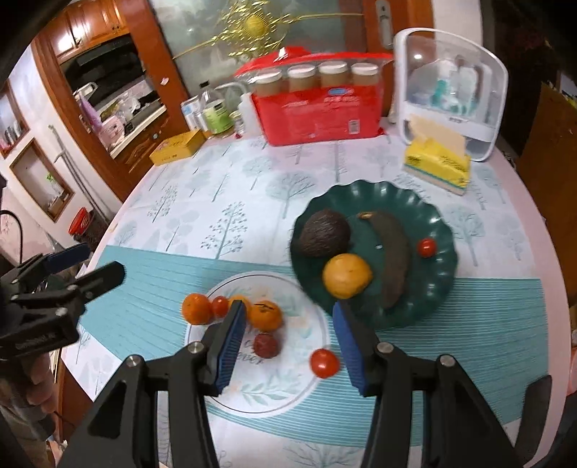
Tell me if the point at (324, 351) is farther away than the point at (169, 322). no
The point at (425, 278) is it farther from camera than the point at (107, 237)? no
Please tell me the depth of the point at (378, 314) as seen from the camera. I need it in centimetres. 23.7
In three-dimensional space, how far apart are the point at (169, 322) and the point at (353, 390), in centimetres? 28.1
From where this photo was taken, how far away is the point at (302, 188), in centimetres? 39.8
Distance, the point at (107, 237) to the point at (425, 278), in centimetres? 73.8
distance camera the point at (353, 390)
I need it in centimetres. 20.5
